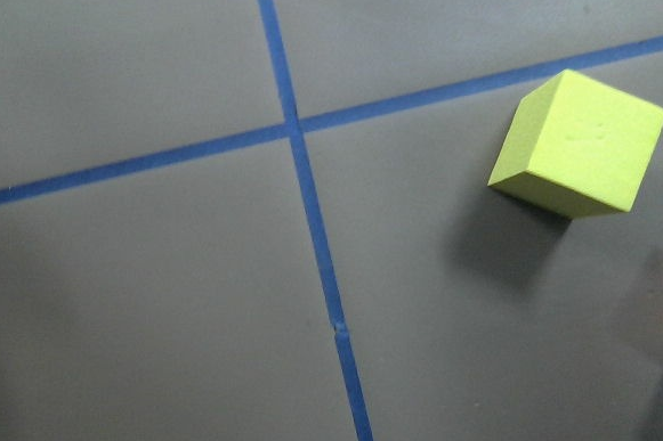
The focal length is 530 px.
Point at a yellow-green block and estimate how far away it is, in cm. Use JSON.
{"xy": [580, 146], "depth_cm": 28.9}
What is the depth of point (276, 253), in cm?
34.8
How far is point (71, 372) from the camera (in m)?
0.348
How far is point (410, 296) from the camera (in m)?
0.349
